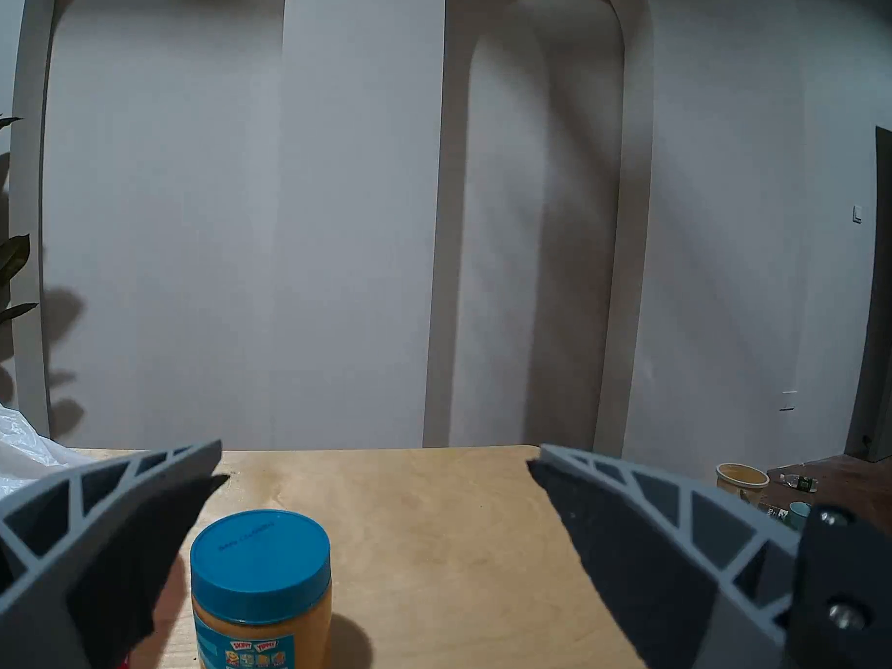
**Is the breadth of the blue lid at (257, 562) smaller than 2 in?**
no

